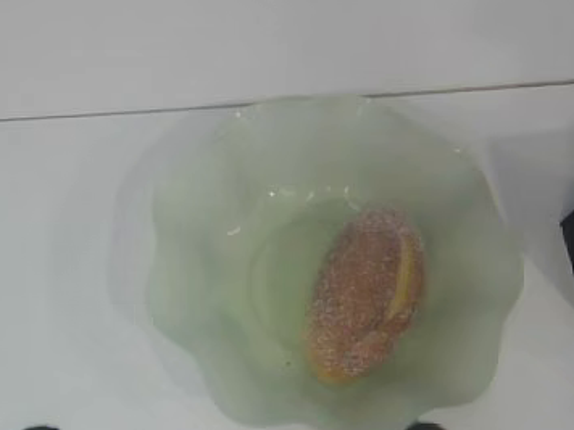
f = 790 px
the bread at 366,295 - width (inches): 2.3
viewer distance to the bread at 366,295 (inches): 17.6
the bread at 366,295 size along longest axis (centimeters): 10.9
